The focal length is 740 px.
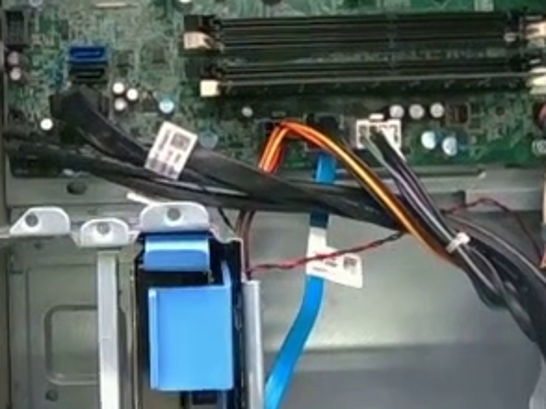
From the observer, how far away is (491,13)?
13.23 inches

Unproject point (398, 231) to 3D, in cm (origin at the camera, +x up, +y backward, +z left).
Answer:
(-1.0, -29.6, -4.8)

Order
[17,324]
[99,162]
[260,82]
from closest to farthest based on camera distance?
1. [99,162]
2. [260,82]
3. [17,324]

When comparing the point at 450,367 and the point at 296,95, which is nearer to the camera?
the point at 296,95

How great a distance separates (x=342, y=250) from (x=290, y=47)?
9.4 cm

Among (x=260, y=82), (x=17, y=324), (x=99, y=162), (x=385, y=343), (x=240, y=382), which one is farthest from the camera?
(x=385, y=343)

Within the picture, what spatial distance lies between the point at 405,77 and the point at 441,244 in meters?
0.070

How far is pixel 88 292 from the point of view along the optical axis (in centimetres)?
34.0

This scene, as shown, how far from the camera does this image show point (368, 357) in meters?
0.359

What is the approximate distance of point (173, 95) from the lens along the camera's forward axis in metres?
0.326

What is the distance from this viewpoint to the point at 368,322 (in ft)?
1.176

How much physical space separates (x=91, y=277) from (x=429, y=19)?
19.3cm

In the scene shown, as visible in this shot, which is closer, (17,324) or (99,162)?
(99,162)

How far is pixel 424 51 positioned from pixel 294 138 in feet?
0.247

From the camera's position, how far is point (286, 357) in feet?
0.929

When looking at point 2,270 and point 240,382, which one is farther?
point 2,270

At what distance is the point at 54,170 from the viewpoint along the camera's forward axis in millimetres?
322

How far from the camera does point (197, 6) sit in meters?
0.328

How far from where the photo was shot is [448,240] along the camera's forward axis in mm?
284

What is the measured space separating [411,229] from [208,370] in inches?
4.83

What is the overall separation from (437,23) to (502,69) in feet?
0.113

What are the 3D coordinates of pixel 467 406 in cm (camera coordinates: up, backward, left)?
(-9.5, -36.4, -9.0)

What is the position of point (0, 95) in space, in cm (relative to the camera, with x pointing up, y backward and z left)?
(4.8, -31.7, 12.1)
